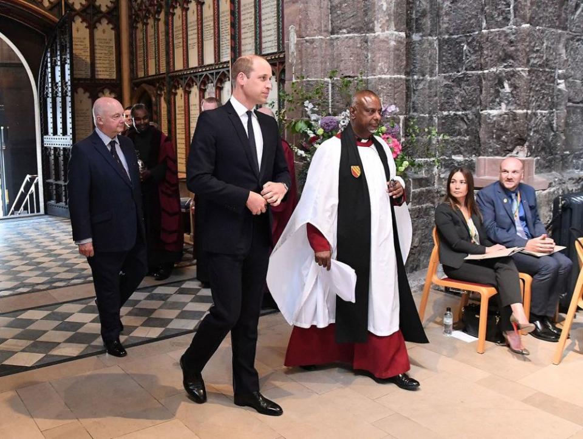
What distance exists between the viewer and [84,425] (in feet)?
9.50

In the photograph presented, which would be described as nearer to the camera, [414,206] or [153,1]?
[414,206]

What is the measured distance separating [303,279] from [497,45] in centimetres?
273

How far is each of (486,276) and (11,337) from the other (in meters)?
3.17

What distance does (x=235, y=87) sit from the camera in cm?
288

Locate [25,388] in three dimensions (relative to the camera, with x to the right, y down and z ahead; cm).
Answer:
(-143, 91, 334)

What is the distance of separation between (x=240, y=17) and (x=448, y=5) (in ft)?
9.83

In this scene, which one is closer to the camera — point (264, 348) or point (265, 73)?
point (265, 73)

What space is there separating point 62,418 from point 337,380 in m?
1.43

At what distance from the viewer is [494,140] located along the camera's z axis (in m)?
5.05

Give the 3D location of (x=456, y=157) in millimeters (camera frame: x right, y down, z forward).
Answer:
(1459, -548, 5504)

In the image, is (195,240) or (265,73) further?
(195,240)

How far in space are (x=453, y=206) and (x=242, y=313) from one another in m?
1.91

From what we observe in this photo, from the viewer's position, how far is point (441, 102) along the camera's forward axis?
18.0 ft

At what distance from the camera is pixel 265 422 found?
2922mm

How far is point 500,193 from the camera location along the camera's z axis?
4418 mm

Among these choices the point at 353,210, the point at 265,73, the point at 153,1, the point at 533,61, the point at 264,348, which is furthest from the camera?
the point at 153,1

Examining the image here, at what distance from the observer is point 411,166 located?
523 cm

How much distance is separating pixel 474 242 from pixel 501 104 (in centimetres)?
140

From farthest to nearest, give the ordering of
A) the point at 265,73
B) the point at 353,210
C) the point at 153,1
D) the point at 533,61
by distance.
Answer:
the point at 153,1
the point at 533,61
the point at 353,210
the point at 265,73

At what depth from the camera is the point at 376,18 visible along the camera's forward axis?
4.96 metres

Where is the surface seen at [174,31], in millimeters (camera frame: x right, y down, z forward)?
(-1699, -2727, 9039)

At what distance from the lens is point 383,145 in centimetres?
346
